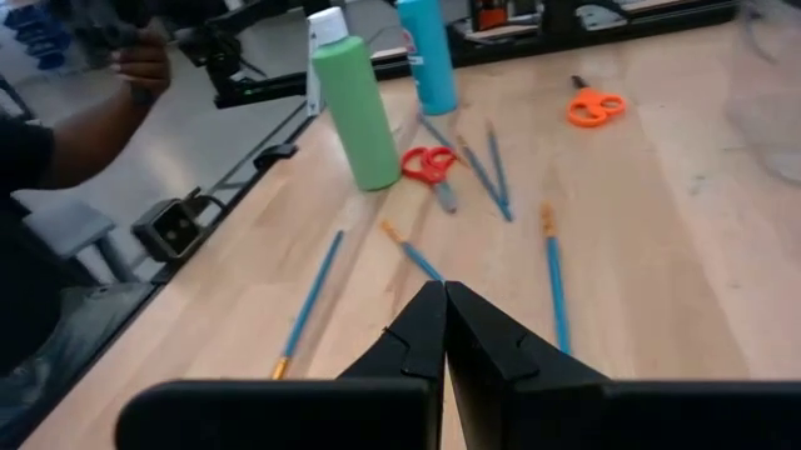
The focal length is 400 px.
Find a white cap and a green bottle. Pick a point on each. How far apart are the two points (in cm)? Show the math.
White cap: at (327, 20), depth ≈ 32.7 cm
Green bottle: at (341, 58), depth ≈ 33.2 cm
Offset in the image plane ≈ 3.1 cm
Depth offset = 33.2 - 32.7 = 0.5 cm
Straight-line distance = sqrt(offset in the image plane^2 + depth offset^2) = sqrt(3.1^2 + 0.5^2) = 3.1 cm
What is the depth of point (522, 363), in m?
0.062
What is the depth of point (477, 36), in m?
0.667
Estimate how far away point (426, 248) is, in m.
0.322
